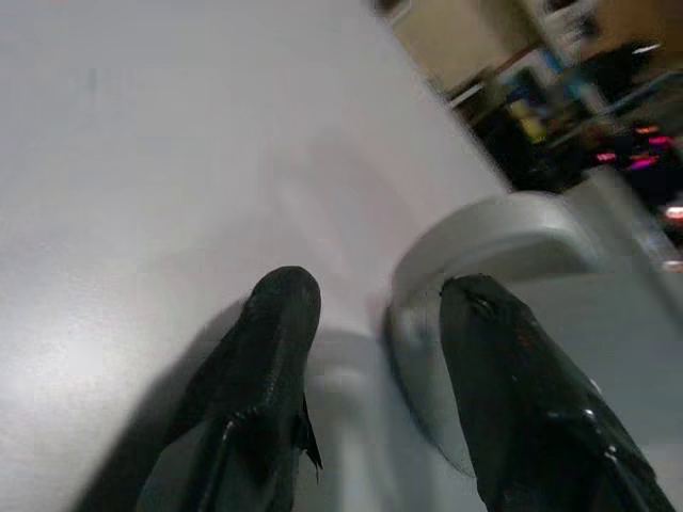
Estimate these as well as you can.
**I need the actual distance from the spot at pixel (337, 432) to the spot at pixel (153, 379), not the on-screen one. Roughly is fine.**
52 millimeters

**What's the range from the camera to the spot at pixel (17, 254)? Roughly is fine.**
80 millimeters

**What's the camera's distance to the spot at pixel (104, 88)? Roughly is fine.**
120 millimeters

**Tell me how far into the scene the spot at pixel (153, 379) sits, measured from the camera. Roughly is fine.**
87 millimeters

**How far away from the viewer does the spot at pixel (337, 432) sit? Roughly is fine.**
116 millimeters

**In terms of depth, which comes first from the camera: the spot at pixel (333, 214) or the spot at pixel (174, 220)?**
the spot at pixel (174, 220)

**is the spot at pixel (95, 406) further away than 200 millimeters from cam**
no

